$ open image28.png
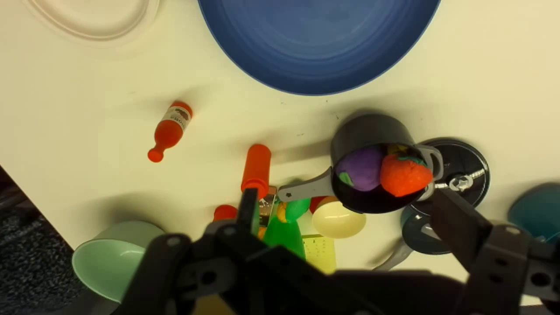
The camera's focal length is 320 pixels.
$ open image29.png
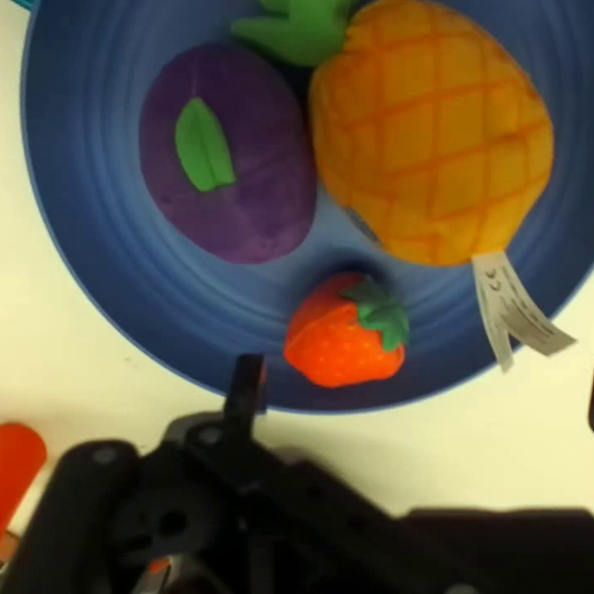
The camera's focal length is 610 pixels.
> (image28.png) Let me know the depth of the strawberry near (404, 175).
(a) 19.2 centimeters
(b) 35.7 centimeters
b
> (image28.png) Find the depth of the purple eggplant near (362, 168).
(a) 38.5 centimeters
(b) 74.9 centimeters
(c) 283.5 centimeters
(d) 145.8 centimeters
a
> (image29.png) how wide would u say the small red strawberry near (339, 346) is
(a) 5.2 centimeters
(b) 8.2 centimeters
a
